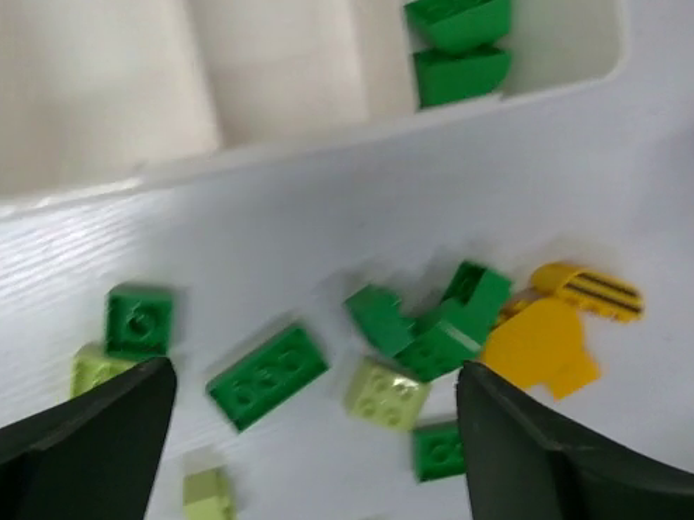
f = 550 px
- For a two-finger grasp, how wide is the green brick at pixel (287, 363)?
A) 14.2 cm
B) 6.9 cm
C) 3.3 cm
- C
- If you measured the green brick at pixel (287, 363) with a tape, what would you get along its longest side?
A) 10.5 cm
B) 6.0 cm
- B
- What's the length of the vector from the green brick at pixel (287, 363) to the dark green lego at pixel (139, 312)?
A) 8.3 cm
B) 15.7 cm
- A
- I'd like the distance from the camera to the green brick at pixel (287, 363).
A) 66.1 cm
B) 30.5 cm
- B
